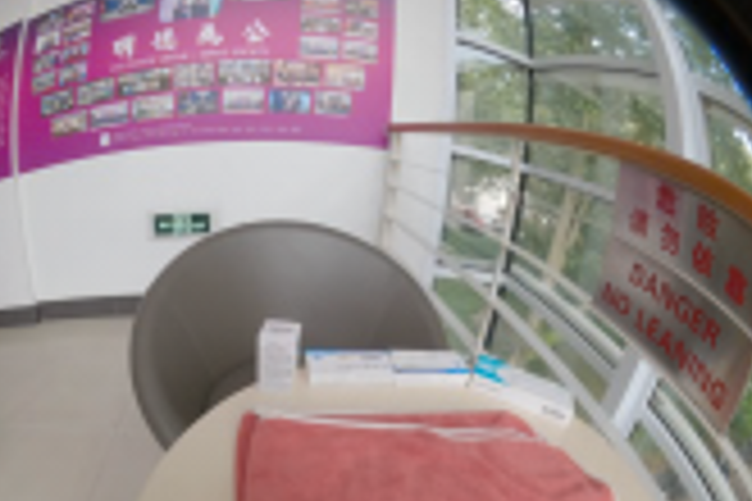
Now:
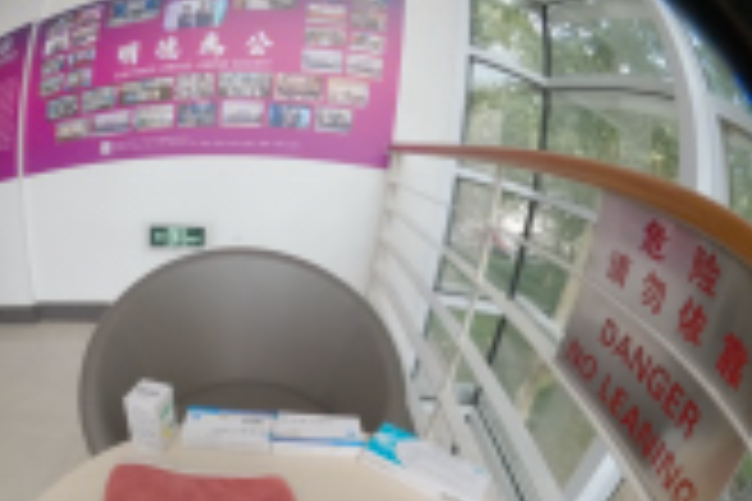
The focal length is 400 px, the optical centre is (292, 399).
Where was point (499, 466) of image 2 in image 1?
hidden
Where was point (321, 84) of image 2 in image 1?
[319, 69]
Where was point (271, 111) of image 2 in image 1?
[271, 97]
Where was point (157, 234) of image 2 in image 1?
[161, 223]
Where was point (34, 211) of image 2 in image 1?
[31, 210]
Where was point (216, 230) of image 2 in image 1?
[221, 215]
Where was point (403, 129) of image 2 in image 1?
[399, 110]
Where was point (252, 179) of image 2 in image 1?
[256, 164]
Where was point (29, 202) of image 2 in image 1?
[25, 201]
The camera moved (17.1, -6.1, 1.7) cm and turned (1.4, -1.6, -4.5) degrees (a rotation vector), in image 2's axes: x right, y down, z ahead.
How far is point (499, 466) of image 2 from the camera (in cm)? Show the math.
Same point in image 1: hidden, so can't triangulate
Depth by eye: about 217.0 cm
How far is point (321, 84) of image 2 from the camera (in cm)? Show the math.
Same point in image 1: (319, 69)
Lens distortion: too large to triangulate
Depth by eye: about 156.5 cm
